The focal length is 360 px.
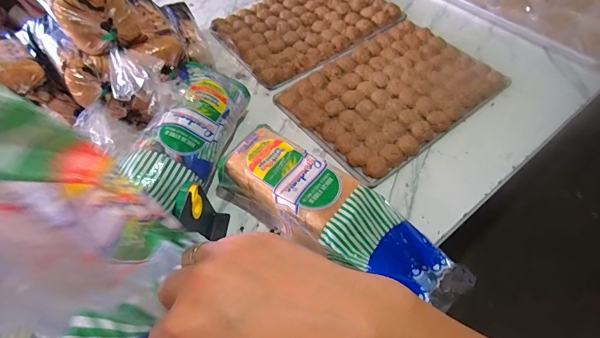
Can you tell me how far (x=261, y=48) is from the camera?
0.928m

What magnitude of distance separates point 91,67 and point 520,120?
860 millimetres

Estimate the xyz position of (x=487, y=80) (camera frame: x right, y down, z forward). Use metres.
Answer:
(0.422, -0.198, 0.815)

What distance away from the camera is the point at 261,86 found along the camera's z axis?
0.887 metres

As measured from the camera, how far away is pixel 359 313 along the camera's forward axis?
15.5 centimetres

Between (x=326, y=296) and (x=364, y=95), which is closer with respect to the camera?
(x=326, y=296)

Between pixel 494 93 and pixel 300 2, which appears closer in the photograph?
pixel 494 93

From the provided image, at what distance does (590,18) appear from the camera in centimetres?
86.2

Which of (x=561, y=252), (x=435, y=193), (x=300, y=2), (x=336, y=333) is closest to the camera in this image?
(x=336, y=333)

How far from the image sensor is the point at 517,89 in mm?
829

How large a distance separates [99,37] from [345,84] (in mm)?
503

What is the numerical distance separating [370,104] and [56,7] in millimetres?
604

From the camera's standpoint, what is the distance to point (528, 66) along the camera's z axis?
2.841 feet

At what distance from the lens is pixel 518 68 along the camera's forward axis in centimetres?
87.2

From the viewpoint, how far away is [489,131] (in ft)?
2.491

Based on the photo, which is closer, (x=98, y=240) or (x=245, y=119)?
(x=98, y=240)

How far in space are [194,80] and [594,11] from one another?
0.950 m

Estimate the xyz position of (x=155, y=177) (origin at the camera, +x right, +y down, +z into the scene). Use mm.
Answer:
(-244, 15, 613)

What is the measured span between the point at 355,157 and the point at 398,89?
0.221 metres

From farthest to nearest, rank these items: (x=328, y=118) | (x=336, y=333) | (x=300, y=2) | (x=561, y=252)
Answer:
(x=300, y=2), (x=561, y=252), (x=328, y=118), (x=336, y=333)

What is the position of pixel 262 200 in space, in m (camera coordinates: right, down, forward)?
(-0.064, 0.054, 0.620)

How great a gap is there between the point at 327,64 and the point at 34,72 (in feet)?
1.997

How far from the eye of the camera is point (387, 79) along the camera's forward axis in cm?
84.4
